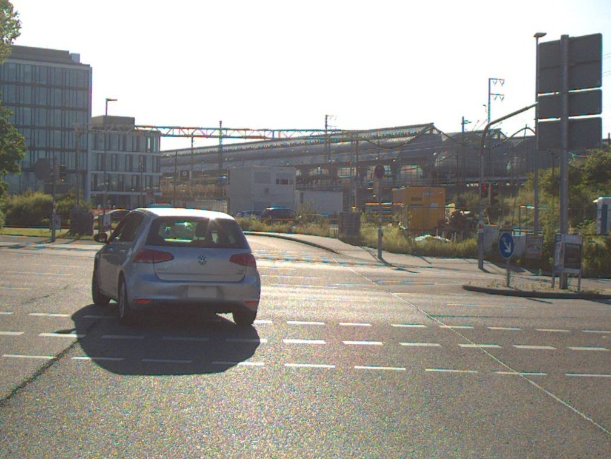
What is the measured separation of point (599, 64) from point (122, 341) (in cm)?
1555

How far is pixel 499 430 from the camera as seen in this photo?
6.87m

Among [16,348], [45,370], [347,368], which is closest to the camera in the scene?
[45,370]

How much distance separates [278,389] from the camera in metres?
8.23

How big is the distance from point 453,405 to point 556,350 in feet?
12.8

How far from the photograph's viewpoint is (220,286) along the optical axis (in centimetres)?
1165

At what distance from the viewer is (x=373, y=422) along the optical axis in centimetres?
706

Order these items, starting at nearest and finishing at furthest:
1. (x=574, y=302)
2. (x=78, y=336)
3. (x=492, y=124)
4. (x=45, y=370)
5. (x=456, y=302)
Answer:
(x=45, y=370) → (x=78, y=336) → (x=456, y=302) → (x=574, y=302) → (x=492, y=124)

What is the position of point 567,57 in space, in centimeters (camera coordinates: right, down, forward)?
(626, -392, 2320)

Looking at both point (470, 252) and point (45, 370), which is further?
point (470, 252)

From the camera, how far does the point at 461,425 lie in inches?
275

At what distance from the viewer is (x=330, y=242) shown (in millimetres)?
47489

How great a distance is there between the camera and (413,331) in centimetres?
1277

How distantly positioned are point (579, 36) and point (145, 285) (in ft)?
49.6

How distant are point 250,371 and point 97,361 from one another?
60.6 inches

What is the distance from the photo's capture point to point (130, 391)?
810 centimetres

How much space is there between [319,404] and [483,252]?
111ft

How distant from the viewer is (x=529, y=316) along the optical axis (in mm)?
15611

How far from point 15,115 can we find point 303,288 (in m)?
40.6

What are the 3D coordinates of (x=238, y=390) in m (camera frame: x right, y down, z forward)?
(-0.54, 1.25, 8.05)

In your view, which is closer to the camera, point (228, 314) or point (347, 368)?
point (347, 368)

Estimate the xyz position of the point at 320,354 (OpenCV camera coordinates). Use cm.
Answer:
(17, 125, 1041)

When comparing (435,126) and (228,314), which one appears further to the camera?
(435,126)
